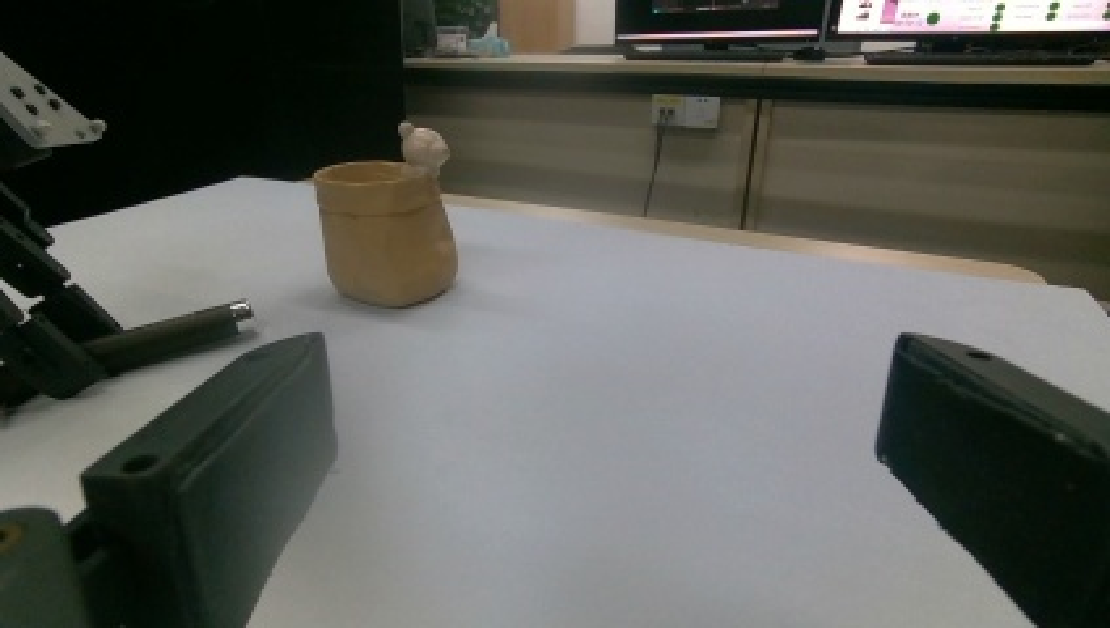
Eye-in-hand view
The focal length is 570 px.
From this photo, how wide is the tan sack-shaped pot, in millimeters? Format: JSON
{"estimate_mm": 75}

